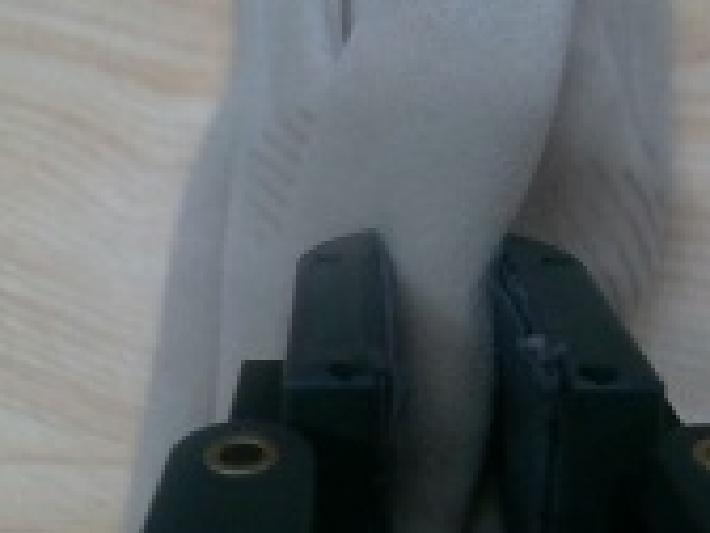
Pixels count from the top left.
Which is nearer in depth, pixel (116, 391) or pixel (598, 509)?
pixel (598, 509)
Which is nearer in depth, pixel (243, 200) or pixel (661, 420)?
pixel (661, 420)
Which is nearer in depth, pixel (6, 442) or pixel (572, 382)?
pixel (572, 382)
Tell me how far it is between pixel (378, 467) and pixel (598, 509).
0.7 inches
Measure pixel (243, 200) to pixel (116, 391), straight line.
1.3 inches
Say the depth of pixel (378, 467).
2.9 inches
Next, the distance between pixel (661, 420) and pixel (572, 382).
0.3 inches
